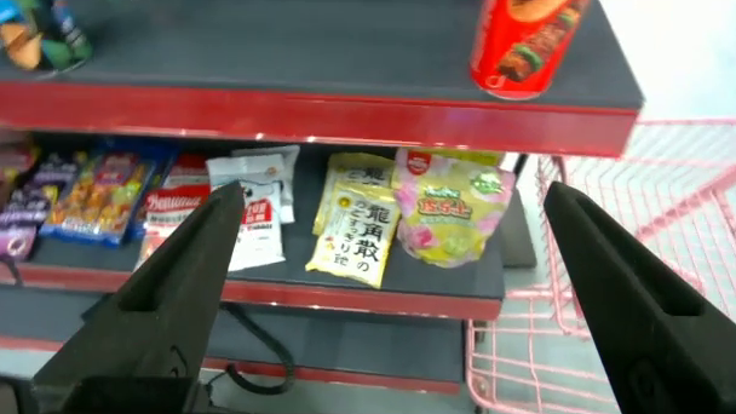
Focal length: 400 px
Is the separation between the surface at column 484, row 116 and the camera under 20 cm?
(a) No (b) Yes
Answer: a
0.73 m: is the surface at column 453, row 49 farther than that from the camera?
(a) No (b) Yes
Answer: a
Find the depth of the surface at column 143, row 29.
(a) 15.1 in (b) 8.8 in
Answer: a
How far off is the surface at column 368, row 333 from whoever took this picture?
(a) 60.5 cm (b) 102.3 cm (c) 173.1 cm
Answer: b
